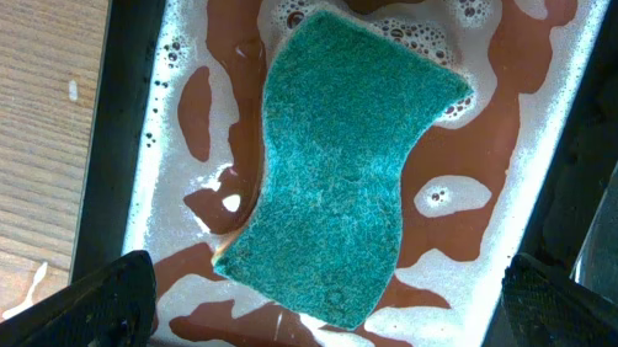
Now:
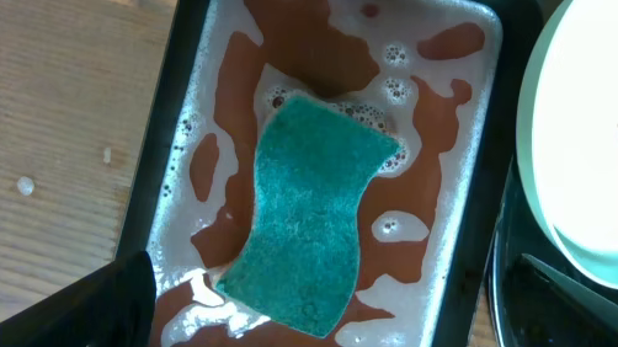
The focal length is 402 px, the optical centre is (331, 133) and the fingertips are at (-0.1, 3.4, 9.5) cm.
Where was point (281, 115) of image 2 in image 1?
[299, 39]
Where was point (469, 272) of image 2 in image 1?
[548, 256]
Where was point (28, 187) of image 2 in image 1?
out of view
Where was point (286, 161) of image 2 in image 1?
[305, 106]
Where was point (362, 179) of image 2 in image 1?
[412, 132]
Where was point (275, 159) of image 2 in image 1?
[290, 102]
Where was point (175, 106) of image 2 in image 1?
[150, 25]
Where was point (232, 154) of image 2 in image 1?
[231, 94]
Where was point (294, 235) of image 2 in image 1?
[317, 206]
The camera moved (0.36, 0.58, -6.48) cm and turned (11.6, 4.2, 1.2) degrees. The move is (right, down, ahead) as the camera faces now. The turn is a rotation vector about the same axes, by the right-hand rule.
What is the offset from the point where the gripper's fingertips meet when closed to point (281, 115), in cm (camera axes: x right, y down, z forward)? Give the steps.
Same point in image 1: (299, 39)
Lens distortion: small
With the camera's turn undone = (299, 39) rotated by (-11.6, -4.2, -1.2) degrees = (269, 123)
Shift in x = 269 - 281 = -12 px
Pixels from centre = 269 - 331 = -62 px
Depth = (focal length * move right - pixels from centre * move ahead) / shift = (402 * 0.36 - (-62) * (-6.48)) / (-12) = (144.72 - 401.76) / (-12) = -257.04 / (-12) = 21.4 cm
Right of the camera = (x - centre x) * depth / focal length = (281 - 331) * 21.4 / 402 = -2.7 cm
Down from the camera = (y - centre y) * depth / focal length = (115 - 133) * 21.4 / 402 = -1.0 cm
From the fingertips = (right, down, depth) - fingertips = (-2.7, -1.0, 21.4) - (-0.1, 3.4, 9.5) = (-2.6, -4.4, 11.9) cm
Would the fingertips close on that exact spot? no
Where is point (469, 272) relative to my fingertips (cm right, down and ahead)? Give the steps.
Same point in image 1: (548, 256)
Lens distortion: small
With the camera's turn undone = (548, 256) rotated by (-11.6, -4.2, -1.2) degrees = (531, 341)
Shift in y = 341 - 272 = 69 px
Pixels from centre = 341 - 133 = 208 px
Depth = (focal length * move down - pixels from centre * move ahead) / shift = (402 * 0.58 - 208 * (-6.48)) / 69 = (233.16 - (-1347.84)) / 69 = 1581 / 69 = 22.9 cm
Right of the camera = (x - centre x) * depth / focal length = (469 - 331) * 22.9 / 402 = 7.9 cm
Down from the camera = (y - centre y) * depth / focal length = (272 - 133) * 22.9 / 402 = 7.9 cm
From the fingertips = (right, down, depth) - fingertips = (7.9, 7.9, 22.9) - (-0.1, 3.4, 9.5) = (8.0, 4.5, 13.4) cm
Would the fingertips close on that exact spot? no
